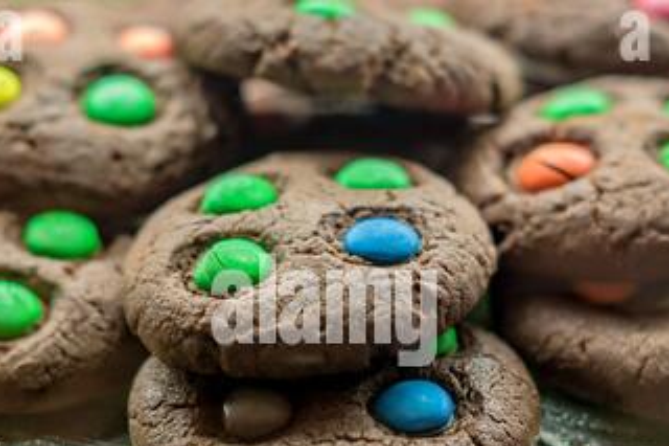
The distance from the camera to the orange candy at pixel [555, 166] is 0.350m.
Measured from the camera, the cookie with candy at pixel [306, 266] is 0.318m away.
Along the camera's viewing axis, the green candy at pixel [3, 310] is 0.339m out.
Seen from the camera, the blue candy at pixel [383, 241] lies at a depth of 0.323m.
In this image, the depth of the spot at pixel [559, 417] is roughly 0.339m.
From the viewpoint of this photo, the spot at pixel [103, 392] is 0.342m away.
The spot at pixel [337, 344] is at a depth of 0.309m.
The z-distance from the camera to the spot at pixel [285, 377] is 0.315m.
